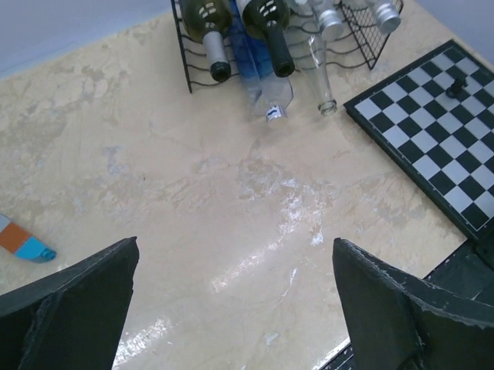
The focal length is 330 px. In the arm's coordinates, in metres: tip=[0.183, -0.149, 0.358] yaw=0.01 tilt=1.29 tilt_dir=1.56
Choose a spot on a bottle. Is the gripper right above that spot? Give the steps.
Bottle: at (208, 28)
Going straight down, the gripper lands at: (232, 312)
Error right in the picture ≈ -0.043 m
Error up in the picture ≈ 0.357 m
Picture right, in the arm's axes = (cos(yaw), sin(yaw)) = (cos(0.01), sin(0.01)) = (1.000, 0.010)
Picture up, in the arm's axes = (-sin(yaw), cos(yaw)) = (-0.010, 1.000)
Move = error right * picture right + error up * picture up = -0.043 * (1.000, 0.010) + 0.357 * (-0.010, 1.000) = (-0.047, 0.357) m
New position = tip + move = (0.183, -0.149) + (-0.047, 0.357) = (0.136, 0.208) m
Length of the move = sqrt((-0.047)^2 + 0.357^2) = 0.360 m
Lined up (within 0.02 m)? 0.360 >= 0.02, so no
